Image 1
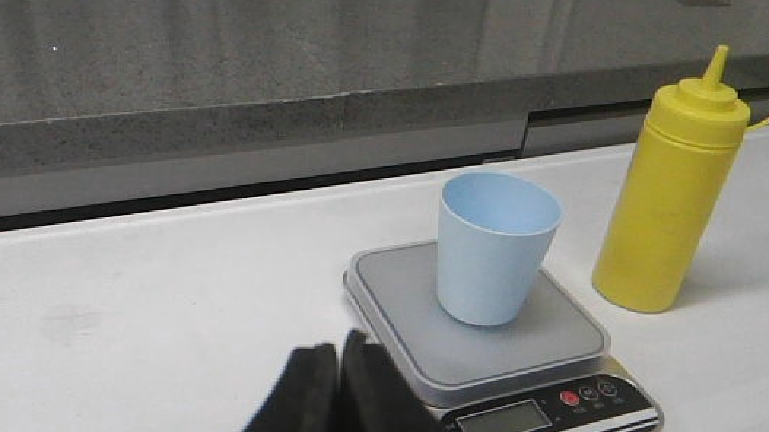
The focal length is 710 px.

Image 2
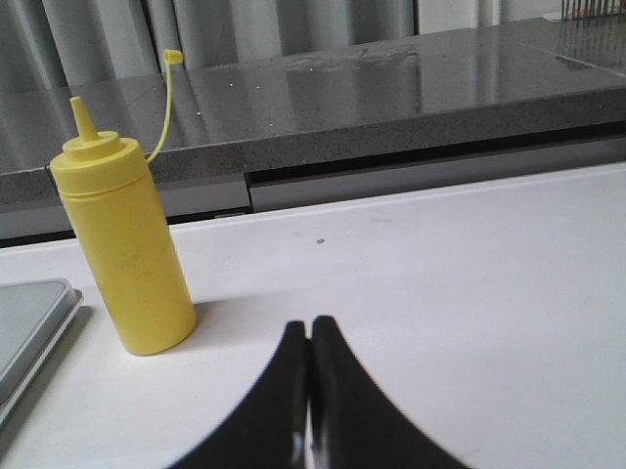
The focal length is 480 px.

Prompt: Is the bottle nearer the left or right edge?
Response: Left.

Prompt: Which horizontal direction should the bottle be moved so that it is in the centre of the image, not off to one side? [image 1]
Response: Left.

